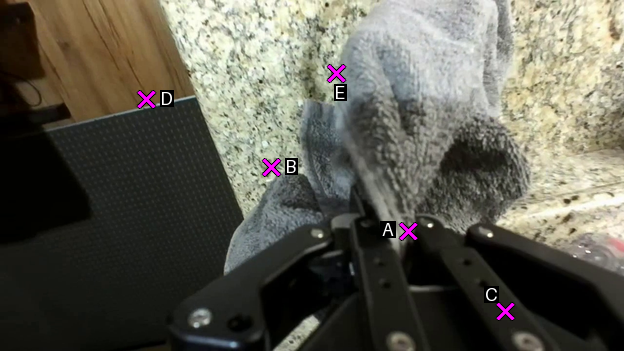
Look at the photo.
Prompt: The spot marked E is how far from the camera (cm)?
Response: 43.6 centimeters

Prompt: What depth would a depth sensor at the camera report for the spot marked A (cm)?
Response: 12.7 centimeters

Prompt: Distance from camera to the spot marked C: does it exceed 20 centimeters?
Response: no

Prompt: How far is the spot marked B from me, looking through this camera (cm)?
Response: 49.5 centimeters

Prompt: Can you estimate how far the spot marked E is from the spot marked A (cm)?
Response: 34.1 centimeters

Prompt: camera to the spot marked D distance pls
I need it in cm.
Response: 129.5 centimeters

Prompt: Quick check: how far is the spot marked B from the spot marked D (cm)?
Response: 100.6 centimeters

